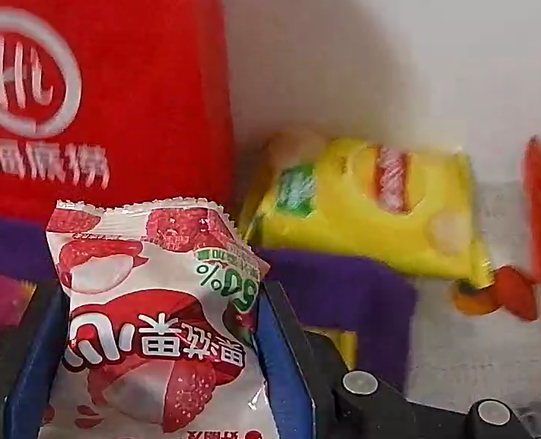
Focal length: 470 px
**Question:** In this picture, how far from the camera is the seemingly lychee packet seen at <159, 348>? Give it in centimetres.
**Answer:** ~9.5 centimetres

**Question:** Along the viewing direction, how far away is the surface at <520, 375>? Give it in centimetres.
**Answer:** ~27.9 centimetres

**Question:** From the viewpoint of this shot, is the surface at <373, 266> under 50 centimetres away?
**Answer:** Yes

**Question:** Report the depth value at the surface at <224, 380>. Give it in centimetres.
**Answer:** ~9.7 centimetres

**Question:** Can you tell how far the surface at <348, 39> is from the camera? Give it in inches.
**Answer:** ~12.9 inches

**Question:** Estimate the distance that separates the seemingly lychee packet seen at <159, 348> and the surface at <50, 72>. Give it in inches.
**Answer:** ~7.6 inches

